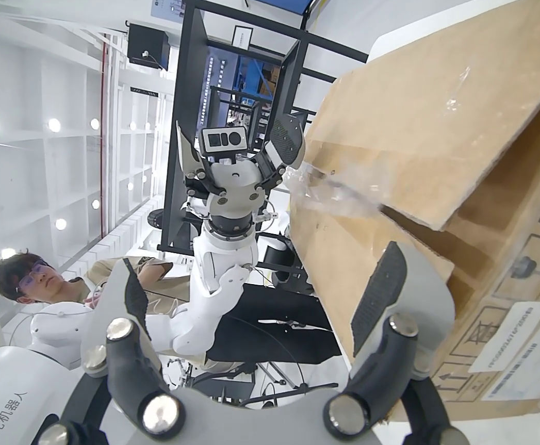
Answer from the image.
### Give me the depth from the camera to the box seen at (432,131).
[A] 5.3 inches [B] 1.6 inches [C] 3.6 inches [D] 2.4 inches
A

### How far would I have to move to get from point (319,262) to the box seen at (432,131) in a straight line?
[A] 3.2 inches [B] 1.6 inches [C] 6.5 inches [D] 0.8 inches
C

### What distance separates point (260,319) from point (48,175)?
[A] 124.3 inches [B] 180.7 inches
B

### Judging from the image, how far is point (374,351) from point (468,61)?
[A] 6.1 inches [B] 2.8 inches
A

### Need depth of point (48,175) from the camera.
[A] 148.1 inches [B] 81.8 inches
A

